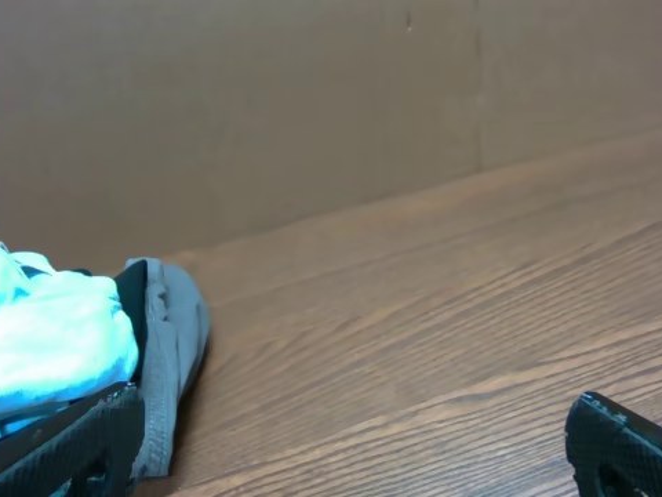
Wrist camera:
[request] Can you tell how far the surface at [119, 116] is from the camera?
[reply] 52.0 centimetres
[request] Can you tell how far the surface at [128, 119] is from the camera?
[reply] 52.3 centimetres
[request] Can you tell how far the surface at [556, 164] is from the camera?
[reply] 64.2 centimetres
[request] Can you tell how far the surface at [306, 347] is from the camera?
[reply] 39.2 centimetres
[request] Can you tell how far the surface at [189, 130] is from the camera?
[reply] 54.5 centimetres
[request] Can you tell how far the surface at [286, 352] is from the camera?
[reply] 39.0 centimetres
